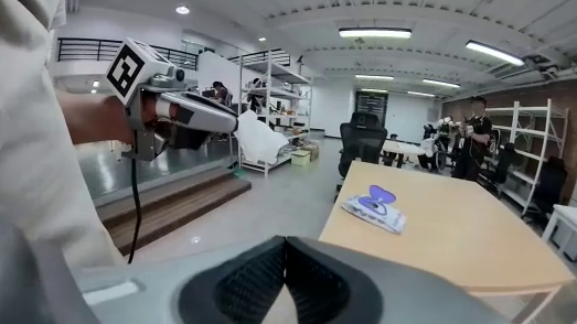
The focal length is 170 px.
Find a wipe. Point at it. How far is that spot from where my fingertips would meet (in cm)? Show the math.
Where the fingertips would meet: pixel (276, 232), depth ≈ 10.7 cm
Wipe: pixel (260, 139), depth ≈ 20.5 cm
Ahead = object depth - fingertip depth = 20.5 - 10.7 = 9.8 cm
Right of the fingertips ≈ -2.5 cm
Down from the fingertips ≈ -7.1 cm
Total distance = √(ahead² + right² + down²) = √(9.8² + (-2.5)² + (-7.1)²) = 12.4 cm
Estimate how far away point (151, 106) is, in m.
0.171
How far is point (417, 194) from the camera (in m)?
0.708
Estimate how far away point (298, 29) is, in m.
3.197
